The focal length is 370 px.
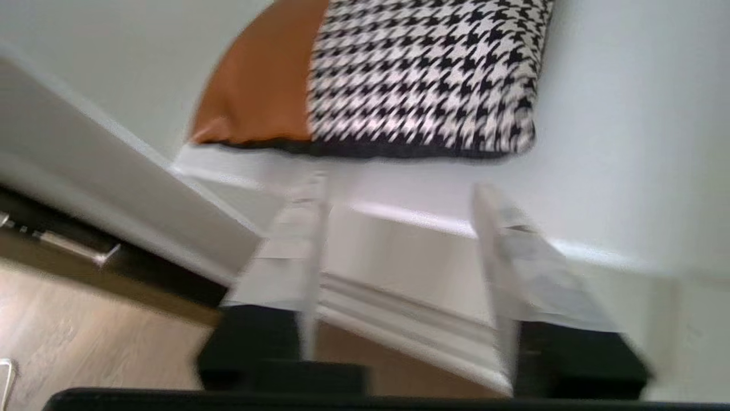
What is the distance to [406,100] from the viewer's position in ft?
0.98

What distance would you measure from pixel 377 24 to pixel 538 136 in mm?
179

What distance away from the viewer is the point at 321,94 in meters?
0.35

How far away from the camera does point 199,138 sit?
1.411 ft

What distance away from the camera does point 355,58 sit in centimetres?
33.5

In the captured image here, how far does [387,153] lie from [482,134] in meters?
0.10

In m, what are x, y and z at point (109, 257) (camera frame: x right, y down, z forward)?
(-0.465, 0.093, 0.661)

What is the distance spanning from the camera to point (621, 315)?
604 millimetres

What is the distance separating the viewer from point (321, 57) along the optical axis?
0.36 metres

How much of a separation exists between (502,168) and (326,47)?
0.669 ft

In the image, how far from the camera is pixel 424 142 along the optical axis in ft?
0.97

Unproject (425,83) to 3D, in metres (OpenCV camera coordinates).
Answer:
(0.048, -0.098, 0.293)

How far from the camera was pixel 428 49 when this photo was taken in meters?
0.30

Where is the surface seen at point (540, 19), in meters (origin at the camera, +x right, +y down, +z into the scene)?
(0.136, -0.144, 0.282)

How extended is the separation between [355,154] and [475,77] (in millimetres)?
148

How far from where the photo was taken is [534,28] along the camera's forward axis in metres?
0.27
